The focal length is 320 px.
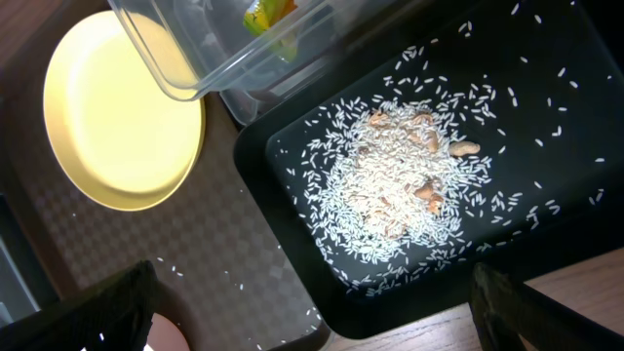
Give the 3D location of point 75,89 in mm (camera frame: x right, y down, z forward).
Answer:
(-240, -87, 322)

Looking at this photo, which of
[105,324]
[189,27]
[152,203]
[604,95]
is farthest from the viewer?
[152,203]

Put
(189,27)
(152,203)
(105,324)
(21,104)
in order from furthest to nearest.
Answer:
1. (21,104)
2. (152,203)
3. (189,27)
4. (105,324)

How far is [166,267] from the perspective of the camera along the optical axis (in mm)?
329

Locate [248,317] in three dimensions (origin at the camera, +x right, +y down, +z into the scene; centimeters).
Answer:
(-6.0, 14.1, 31.0)

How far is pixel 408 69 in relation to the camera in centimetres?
23.9

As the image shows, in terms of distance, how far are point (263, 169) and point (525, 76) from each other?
20.9cm

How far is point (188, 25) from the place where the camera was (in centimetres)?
27.7

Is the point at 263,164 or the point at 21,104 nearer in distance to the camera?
the point at 263,164

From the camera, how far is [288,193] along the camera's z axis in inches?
11.06

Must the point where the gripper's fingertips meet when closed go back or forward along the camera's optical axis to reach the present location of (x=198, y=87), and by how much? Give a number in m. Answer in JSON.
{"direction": "forward", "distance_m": 0.083}

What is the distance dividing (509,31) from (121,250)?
409 mm

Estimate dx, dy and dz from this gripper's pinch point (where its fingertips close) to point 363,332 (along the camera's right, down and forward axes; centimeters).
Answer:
(4.2, 8.7, 14.8)

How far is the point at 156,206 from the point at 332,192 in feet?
0.603

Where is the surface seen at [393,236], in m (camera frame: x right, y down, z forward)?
(0.069, 0.051, 0.259)

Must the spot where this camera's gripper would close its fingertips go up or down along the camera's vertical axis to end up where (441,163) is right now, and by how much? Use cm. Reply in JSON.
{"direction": "up", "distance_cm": 4.3}

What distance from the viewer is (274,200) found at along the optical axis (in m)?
0.275

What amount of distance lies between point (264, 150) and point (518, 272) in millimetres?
211

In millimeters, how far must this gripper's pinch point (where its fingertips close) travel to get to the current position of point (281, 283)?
212

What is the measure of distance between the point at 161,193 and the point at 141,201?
0.023m

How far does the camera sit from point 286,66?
255mm

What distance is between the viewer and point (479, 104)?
0.229 metres

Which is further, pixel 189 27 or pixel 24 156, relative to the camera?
pixel 24 156

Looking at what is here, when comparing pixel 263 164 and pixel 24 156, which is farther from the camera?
pixel 24 156

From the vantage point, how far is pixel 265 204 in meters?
0.267

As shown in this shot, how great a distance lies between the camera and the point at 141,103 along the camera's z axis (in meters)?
0.306

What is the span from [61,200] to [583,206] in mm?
493
